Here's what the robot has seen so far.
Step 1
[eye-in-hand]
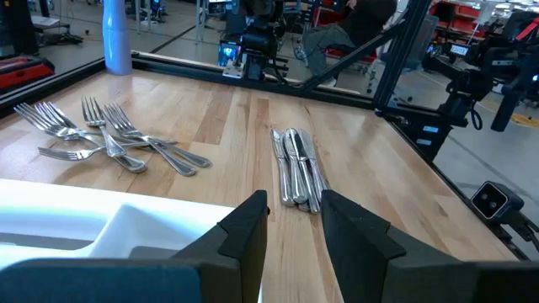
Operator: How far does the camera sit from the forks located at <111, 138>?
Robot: Depth: 414 mm.
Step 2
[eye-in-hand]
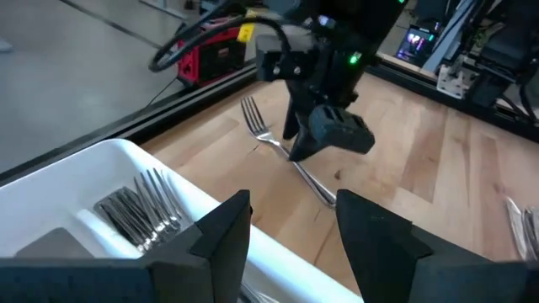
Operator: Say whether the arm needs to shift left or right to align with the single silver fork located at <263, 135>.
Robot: Left, I think.
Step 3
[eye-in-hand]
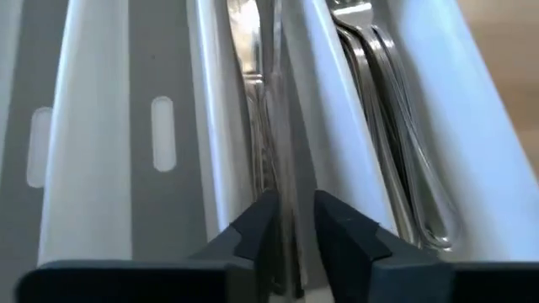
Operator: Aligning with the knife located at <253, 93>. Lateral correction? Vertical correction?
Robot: 19 mm to the left and 37 mm up should do it.
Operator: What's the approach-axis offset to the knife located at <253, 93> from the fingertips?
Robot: Something like 42 mm.
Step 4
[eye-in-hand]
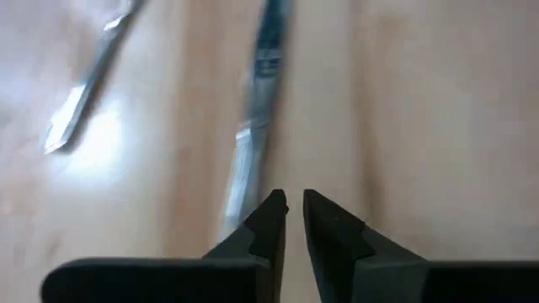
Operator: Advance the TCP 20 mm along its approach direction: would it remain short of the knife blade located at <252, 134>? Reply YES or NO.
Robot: YES
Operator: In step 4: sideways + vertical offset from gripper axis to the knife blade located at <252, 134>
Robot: Go 21 mm to the left and 13 mm up.
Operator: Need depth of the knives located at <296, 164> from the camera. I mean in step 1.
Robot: It's 436 mm away.
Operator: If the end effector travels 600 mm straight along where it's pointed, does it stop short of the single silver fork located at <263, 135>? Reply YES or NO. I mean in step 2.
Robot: NO
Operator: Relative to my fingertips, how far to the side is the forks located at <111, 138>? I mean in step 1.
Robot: Something like 256 mm to the left.
